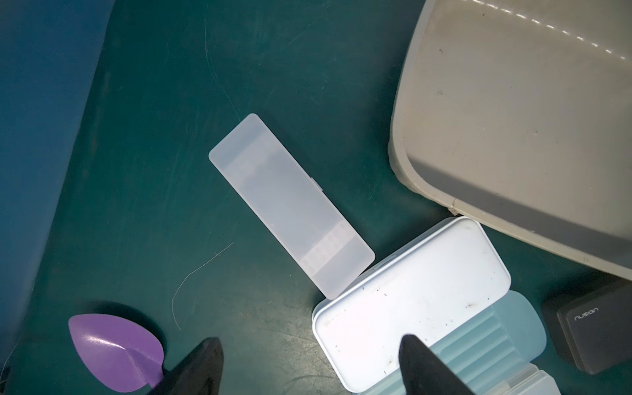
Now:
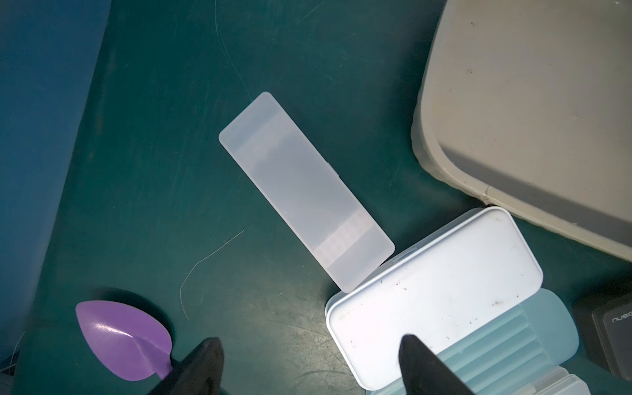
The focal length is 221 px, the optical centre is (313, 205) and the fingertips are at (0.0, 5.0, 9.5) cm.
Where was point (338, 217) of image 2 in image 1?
[322, 228]
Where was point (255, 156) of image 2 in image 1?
[243, 173]
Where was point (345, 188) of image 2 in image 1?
[328, 201]
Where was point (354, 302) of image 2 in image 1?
[338, 309]
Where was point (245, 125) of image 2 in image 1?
[233, 144]
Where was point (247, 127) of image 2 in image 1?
[235, 146]
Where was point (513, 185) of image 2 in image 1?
[482, 196]
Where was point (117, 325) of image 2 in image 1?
[110, 337]
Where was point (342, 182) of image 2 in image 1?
[325, 196]
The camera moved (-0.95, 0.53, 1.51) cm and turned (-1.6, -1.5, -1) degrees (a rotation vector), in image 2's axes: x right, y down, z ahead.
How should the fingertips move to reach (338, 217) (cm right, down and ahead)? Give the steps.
Match in image 1: (322, 228)
Lens distortion: small
With the camera's turn undone = (322, 228) rotated by (1.6, 1.5, 1) degrees = (327, 222)
Disparity in x = 327 - 338 = -11 px
Pixels from centre = 327 - 313 = 14 px
Depth = (focal length * move right - pixels from centre * move ahead) / disparity = (221 * (-0.95) - 14 * 1.51) / (-11) = (-209.95 - 21.14) / (-11) = -231.09 / (-11) = 21.0 cm
Right of the camera = (x - centre x) * depth / focal length = (338 - 313) * 21.0 / 221 = 2.4 cm
Down from the camera = (y - centre y) * depth / focal length = (217 - 205) * 21.0 / 221 = 1.1 cm
From the fingertips = (right, down, depth) - fingertips = (2.4, 1.1, 21.0) - (0.0, 5.0, 9.5) = (2.4, -3.9, 11.5) cm
Between the fingers? no
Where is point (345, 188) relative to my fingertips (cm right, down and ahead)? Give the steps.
Match in image 1: (328, 201)
Lens distortion: small
With the camera's turn undone = (328, 201) rotated by (1.6, 1.5, 1) degrees = (334, 195)
Disparity in x = 334 - 345 = -11 px
Pixels from centre = 334 - 313 = 21 px
Depth = (focal length * move right - pixels from centre * move ahead) / disparity = (221 * (-0.95) - 21 * 1.51) / (-11) = (-209.95 - 31.71) / (-11) = -241.66 / (-11) = 22.0 cm
Right of the camera = (x - centre x) * depth / focal length = (345 - 313) * 22.0 / 221 = 3.2 cm
Down from the camera = (y - centre y) * depth / focal length = (188 - 205) * 22.0 / 221 = -1.7 cm
From the fingertips = (right, down, depth) - fingertips = (3.2, -1.7, 22.0) - (0.0, 5.0, 9.5) = (3.2, -6.7, 12.5) cm
Between the fingers? no
